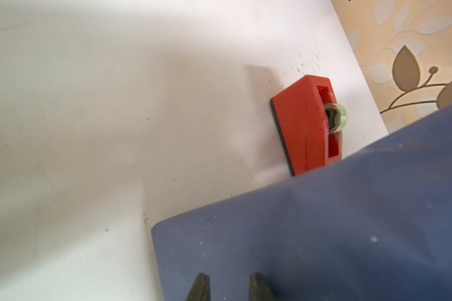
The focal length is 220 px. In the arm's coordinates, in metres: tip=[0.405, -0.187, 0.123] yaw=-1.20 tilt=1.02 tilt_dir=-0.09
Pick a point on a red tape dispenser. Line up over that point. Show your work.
Red tape dispenser: pixel (302, 124)
Where the gripper would land: (172, 276)
Gap right in the picture: about 0.154 m
Gap up in the picture: about 0.160 m
Picture right, in the arm's axes = (cos(yaw), sin(yaw)) = (cos(-1.20), sin(-1.20)) = (0.362, -0.932)
Picture up, in the arm's axes = (-sin(yaw), cos(yaw)) = (0.932, 0.362)
Move = gap right * picture right + gap up * picture up = 0.154 * (0.362, -0.932) + 0.160 * (0.932, 0.362) = (0.205, -0.086) m
New position = tip + move = (0.405, -0.187) + (0.205, -0.086) = (0.610, -0.273) m
Length of the move = sqrt(0.205^2 + (-0.086)^2) = 0.222 m
Lined up to begin with (within 0.02 m)? 0.222 >= 0.02, so no
